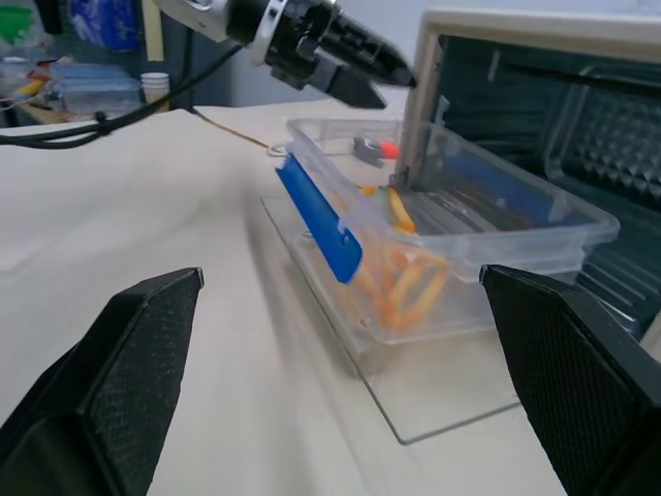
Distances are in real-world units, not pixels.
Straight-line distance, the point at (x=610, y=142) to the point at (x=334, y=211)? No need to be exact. 33 centimeters
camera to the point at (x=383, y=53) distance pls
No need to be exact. 29 centimeters
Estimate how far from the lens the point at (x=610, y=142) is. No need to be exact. 39 centimeters
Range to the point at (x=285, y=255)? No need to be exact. 33 centimeters
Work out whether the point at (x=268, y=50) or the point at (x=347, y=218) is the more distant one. the point at (x=268, y=50)
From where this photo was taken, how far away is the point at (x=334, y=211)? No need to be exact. 24 centimeters
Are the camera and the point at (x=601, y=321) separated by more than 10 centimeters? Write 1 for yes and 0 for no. 0
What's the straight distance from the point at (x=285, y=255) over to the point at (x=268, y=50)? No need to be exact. 15 centimeters
